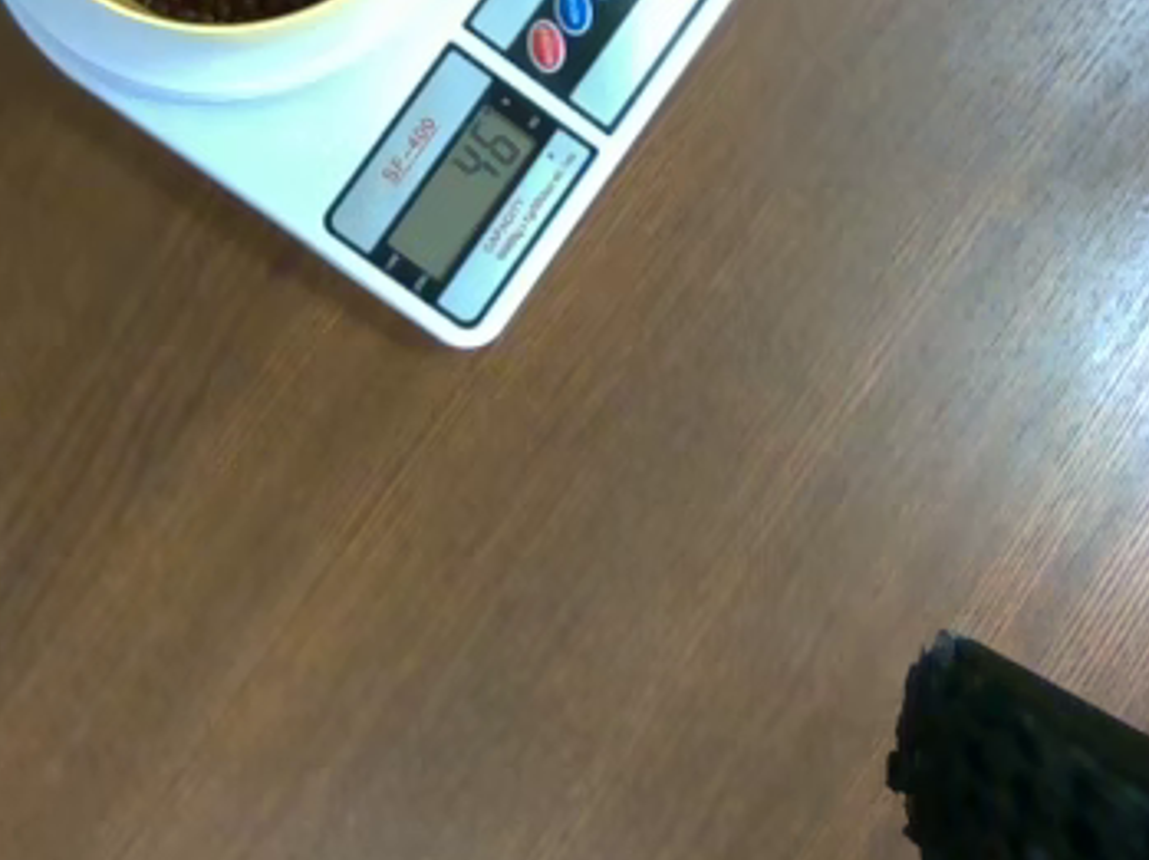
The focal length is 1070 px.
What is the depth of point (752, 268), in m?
0.337
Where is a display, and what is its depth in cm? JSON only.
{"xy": [492, 153], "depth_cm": 32.0}
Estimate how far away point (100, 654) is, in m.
0.323
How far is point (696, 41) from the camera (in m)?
0.328
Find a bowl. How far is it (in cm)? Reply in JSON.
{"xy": [192, 60], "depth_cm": 28.1}
